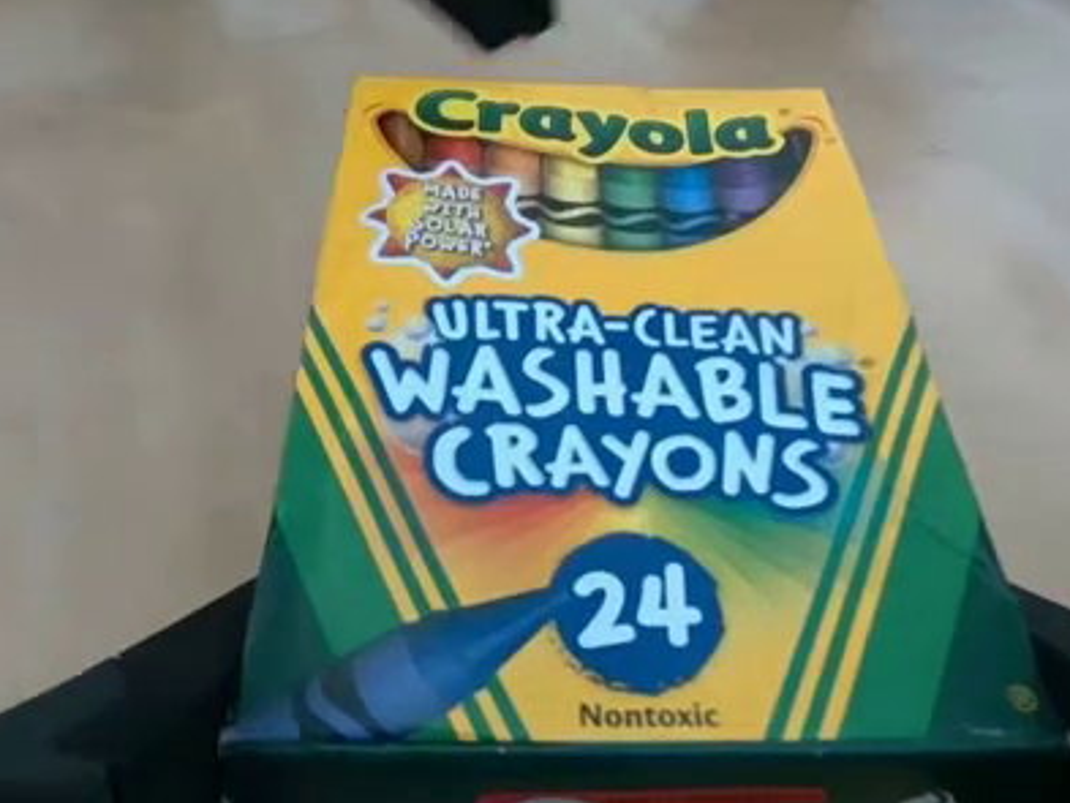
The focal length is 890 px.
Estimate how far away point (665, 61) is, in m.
0.298
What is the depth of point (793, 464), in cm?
8.7
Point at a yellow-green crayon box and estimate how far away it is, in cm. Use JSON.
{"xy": [641, 654], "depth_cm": 7.4}
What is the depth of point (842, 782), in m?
0.073
